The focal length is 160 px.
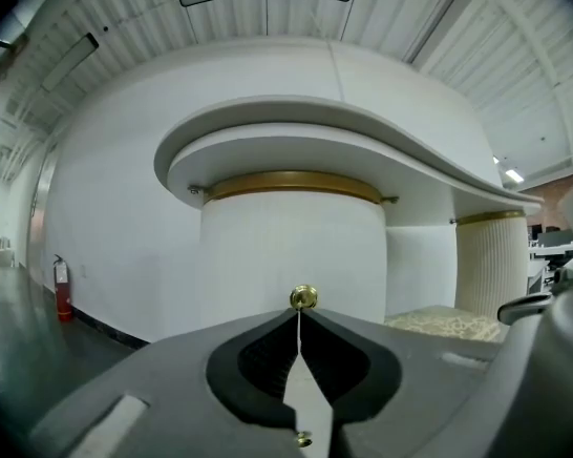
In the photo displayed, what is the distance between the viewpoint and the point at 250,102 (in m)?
0.11

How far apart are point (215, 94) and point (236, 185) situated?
3.697 feet

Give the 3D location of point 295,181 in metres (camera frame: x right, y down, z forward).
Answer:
(0.009, -0.052, 0.168)

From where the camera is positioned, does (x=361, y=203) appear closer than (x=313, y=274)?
No

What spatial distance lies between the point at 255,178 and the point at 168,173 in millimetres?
124

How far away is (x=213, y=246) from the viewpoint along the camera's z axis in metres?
0.19

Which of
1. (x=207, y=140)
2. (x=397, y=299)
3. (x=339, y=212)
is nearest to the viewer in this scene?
(x=207, y=140)

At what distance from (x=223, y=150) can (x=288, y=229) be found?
3.99 inches

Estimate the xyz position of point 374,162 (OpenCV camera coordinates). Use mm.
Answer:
(93, -73, 148)

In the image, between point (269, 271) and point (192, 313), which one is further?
point (192, 313)

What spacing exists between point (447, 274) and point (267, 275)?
1.13 m

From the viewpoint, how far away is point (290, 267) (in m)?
0.16

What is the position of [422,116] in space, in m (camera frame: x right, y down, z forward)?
(1.034, -0.896, 0.822)

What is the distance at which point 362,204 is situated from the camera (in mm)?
183

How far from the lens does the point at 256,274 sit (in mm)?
158

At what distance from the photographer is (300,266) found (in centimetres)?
15.8

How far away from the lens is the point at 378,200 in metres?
0.21

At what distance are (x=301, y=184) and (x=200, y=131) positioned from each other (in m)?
0.12

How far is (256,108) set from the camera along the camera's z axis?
0.11 metres

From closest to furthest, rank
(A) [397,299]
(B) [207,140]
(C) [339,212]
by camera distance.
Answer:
(B) [207,140] → (C) [339,212] → (A) [397,299]

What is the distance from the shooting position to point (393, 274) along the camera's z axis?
0.66 metres

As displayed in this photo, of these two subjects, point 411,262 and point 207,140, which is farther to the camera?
point 411,262

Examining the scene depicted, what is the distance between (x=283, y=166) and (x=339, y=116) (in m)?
0.08
